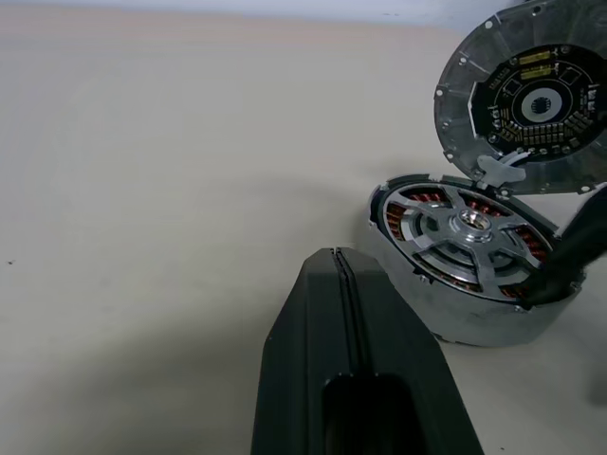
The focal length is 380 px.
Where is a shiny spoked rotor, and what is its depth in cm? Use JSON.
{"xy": [467, 241], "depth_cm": 16.4}
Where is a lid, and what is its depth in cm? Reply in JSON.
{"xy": [522, 94], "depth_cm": 16.7}
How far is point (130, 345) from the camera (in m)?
0.125
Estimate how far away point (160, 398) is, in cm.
11.3
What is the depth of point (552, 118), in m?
0.167
